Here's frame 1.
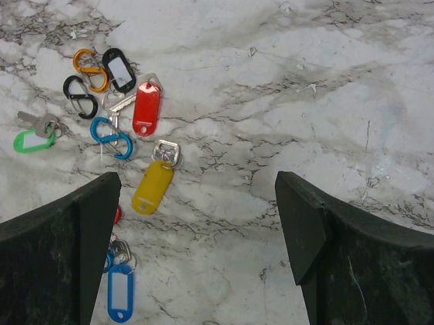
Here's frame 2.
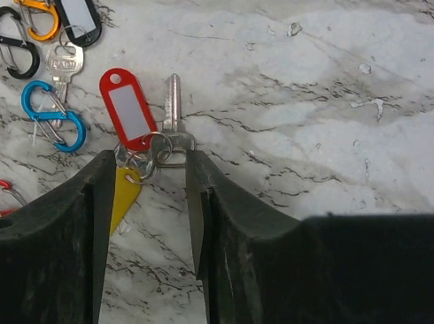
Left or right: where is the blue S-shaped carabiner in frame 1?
left
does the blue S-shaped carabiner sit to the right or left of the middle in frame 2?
left
